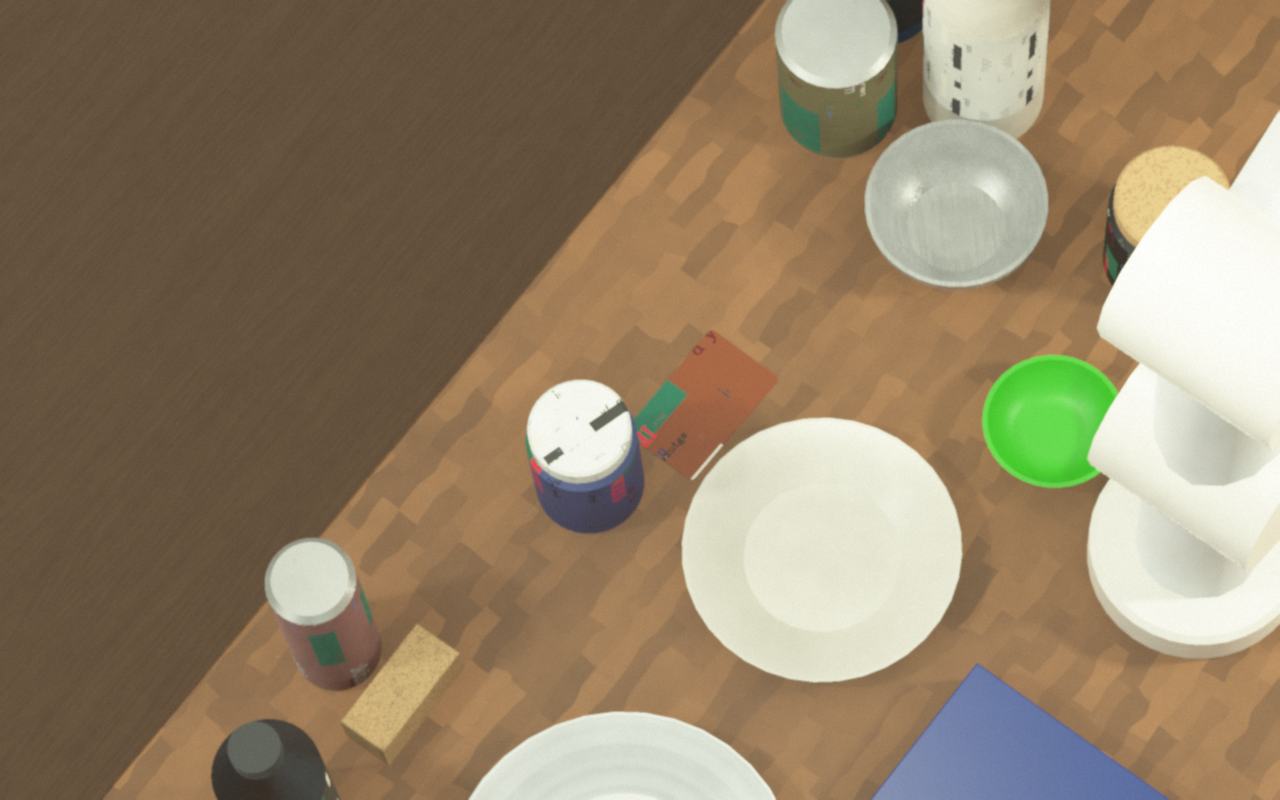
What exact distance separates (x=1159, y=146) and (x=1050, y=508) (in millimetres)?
251

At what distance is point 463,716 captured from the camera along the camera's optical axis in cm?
251.0

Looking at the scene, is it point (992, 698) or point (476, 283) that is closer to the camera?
point (992, 698)

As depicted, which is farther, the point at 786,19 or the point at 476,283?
the point at 476,283

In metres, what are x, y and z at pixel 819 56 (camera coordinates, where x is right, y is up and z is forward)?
(0.109, 0.208, 2.534)

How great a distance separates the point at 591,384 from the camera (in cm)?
247.5

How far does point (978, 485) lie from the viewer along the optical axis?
254.4cm

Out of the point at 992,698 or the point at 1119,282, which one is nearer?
the point at 1119,282

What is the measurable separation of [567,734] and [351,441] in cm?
103.7

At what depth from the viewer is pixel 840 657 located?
8.186ft

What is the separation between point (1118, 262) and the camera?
253.9cm

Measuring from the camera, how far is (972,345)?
2.58m

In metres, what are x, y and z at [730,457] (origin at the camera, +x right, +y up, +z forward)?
(0.055, -0.035, 2.539)

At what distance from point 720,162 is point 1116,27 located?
26.6 centimetres

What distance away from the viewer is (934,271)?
2.59 m

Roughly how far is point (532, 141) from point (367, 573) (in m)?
1.08

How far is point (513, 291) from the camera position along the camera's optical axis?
3.52 m

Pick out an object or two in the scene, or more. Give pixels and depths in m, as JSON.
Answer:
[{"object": "bottle", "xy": [270, 765], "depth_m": 2.335}, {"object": "box", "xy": [402, 694], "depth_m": 2.485}]
